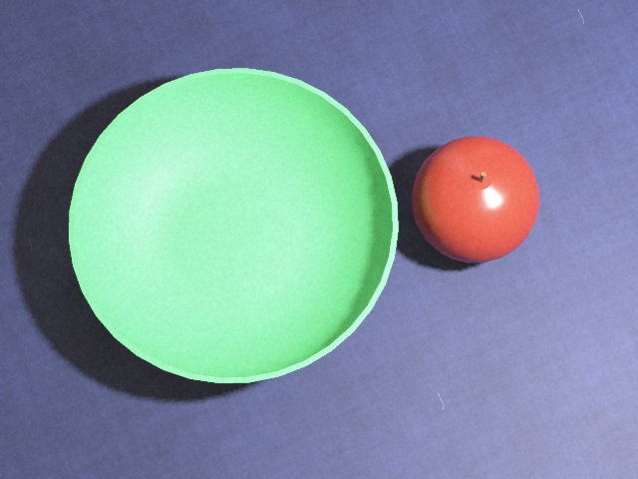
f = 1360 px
Q: Give the depth of the bowl at (233, 226) relative to the camera. No need to be exact.
A: 78 cm or so.
Q: From the camera, how far is point (159, 58)? No need to be exact.
A: I'd estimate 81 cm.
Q: Give the 3D distance separating point (299, 94) and the bowl at (233, 226). No need to be exact.
A: Close to 8 cm.
Q: Distance of point (159, 58) relative to point (608, 29)? No need to be exact.
A: Looks like 27 cm.
Q: Depth estimate for point (318, 217), please. No need to be exact.
A: Depth: 78 cm.
Q: Please report the distance between the lens and point (299, 94). No need to be exact.
A: 77 cm from the camera.
